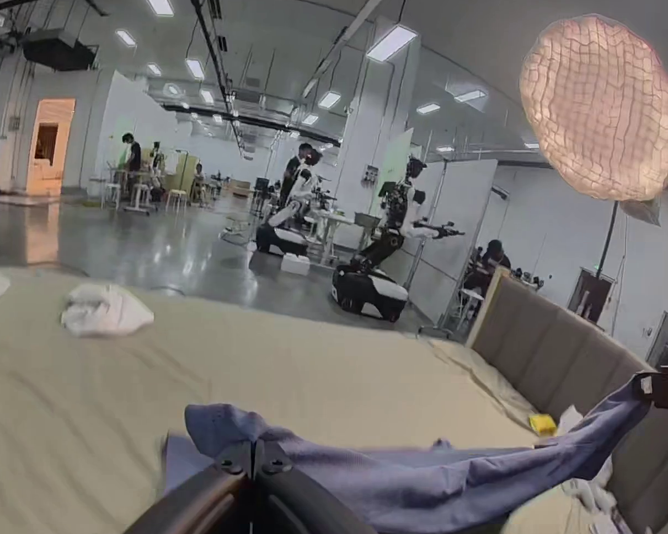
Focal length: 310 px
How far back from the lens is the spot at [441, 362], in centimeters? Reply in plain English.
The spot at [441, 362] lies at roughly 105.9 centimeters from the camera.

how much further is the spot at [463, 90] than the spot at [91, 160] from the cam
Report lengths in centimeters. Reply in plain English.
In this image, the spot at [463, 90] is behind the spot at [91, 160] by roughly 176.8 centimeters.

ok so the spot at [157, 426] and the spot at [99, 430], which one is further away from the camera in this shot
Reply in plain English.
Between the spot at [99, 430] and the spot at [157, 426], the one that lies farther from the camera is the spot at [157, 426].

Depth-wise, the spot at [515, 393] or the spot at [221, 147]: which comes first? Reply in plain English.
Of the spot at [515, 393] and the spot at [221, 147], the camera is closer to the spot at [515, 393].

